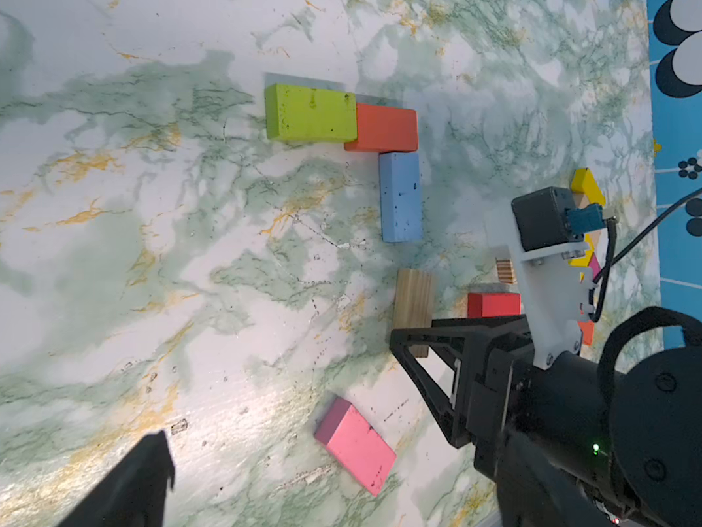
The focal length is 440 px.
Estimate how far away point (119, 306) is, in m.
0.216
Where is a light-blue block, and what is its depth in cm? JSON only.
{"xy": [397, 165], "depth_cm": 31.7}
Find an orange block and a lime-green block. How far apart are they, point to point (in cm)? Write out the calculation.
Orange block: pixel (384, 125), depth ≈ 30.9 cm
Lime-green block: pixel (306, 114), depth ≈ 26.9 cm
Difference in the image plane ≈ 5.3 cm
Depth difference = 30.9 - 26.9 = 4.0 cm
Total distance = √(difference in the image plane² + depth difference²) = √(5.3² + 4.0²) = 6.6 cm
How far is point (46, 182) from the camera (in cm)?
19.9
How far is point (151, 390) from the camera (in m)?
0.224
